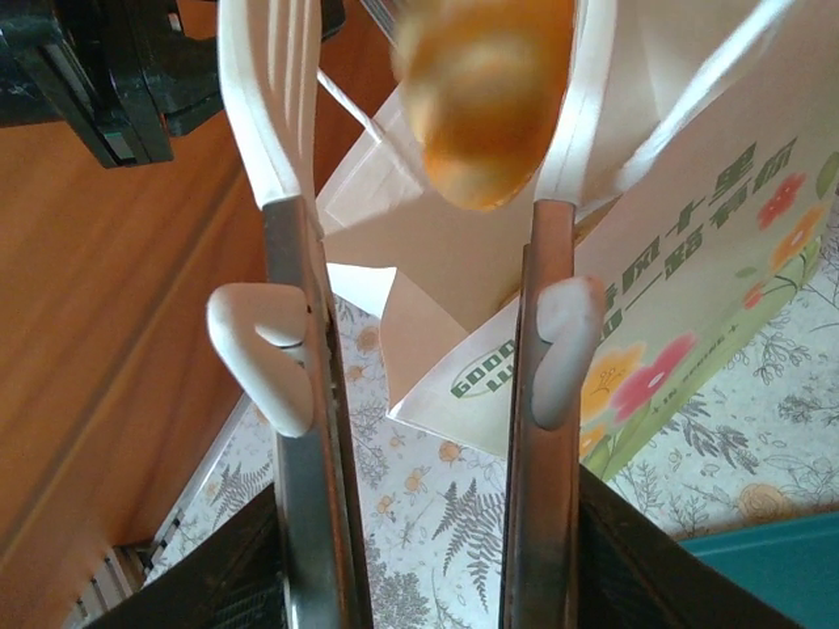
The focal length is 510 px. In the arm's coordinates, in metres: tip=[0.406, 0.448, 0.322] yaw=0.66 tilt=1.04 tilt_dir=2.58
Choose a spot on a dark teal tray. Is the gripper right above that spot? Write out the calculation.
Dark teal tray: pixel (784, 562)
Where the gripper would land: (432, 490)
Offset right in the image ≈ 0.061 m
Offset up in the image ≈ -0.007 m
Image right, in the arm's axes = (cos(yaw), sin(yaw)) = (cos(0.66), sin(0.66)) = (0.790, 0.613)
Image up, in the arm's axes = (-sin(yaw), cos(yaw)) = (-0.613, 0.790)
Move = offset right × image right + offset up × image up = 0.061 × (0.790, 0.613) + (-0.007) × (-0.613, 0.790) = (0.052, 0.032) m
Target = tip + move = (0.406, 0.448) + (0.052, 0.032) = (0.458, 0.480) m
Distance to move = √(0.052² + 0.032²) = 0.061 m
Lined up (within 0.02 m)? 0.061 ≥ 0.02, so no
